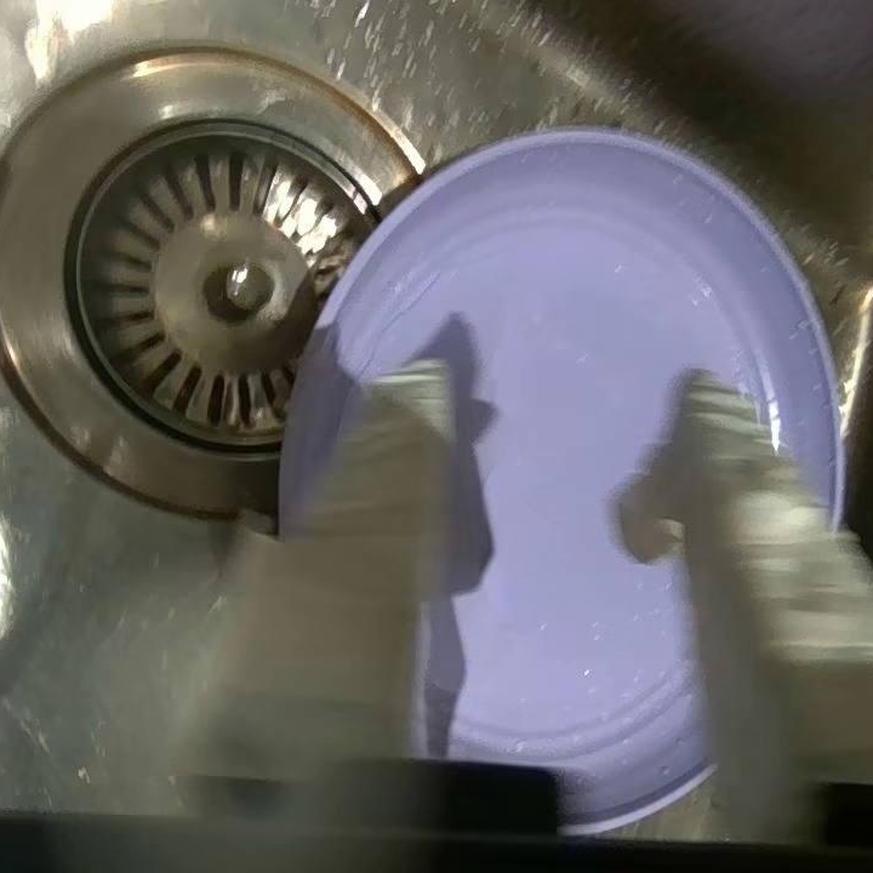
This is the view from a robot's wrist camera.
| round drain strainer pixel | (187, 280) |
